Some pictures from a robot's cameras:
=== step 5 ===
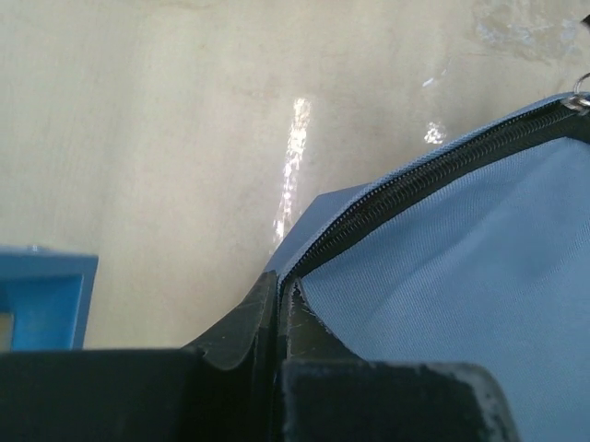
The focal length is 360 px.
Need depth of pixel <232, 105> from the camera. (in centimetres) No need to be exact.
24 cm
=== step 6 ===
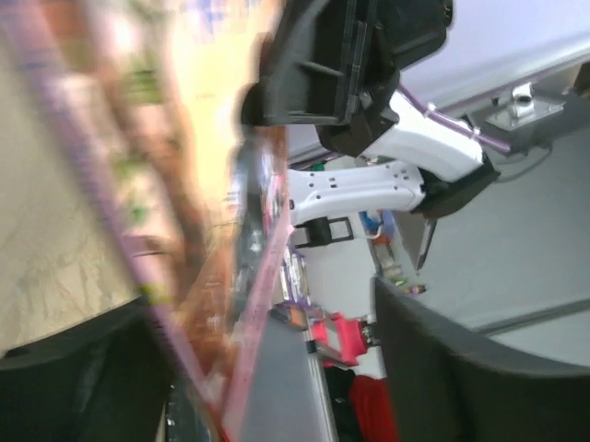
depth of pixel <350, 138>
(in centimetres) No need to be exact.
31 cm
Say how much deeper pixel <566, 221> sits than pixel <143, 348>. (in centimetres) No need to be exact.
270 cm
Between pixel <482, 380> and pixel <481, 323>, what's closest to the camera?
Pixel <482, 380>
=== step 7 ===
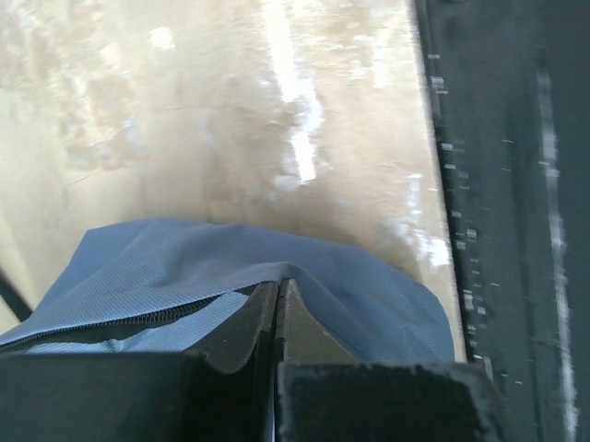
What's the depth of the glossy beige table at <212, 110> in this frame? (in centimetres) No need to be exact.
27 cm
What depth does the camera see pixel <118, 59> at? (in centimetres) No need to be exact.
28 cm
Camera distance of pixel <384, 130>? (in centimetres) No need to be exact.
25 cm
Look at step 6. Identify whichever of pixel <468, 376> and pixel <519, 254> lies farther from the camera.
Pixel <519, 254>
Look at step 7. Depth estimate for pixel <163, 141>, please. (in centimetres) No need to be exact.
29 cm
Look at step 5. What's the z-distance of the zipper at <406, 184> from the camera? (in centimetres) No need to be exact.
13 cm
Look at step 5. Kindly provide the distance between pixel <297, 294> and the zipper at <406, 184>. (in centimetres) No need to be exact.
6 cm
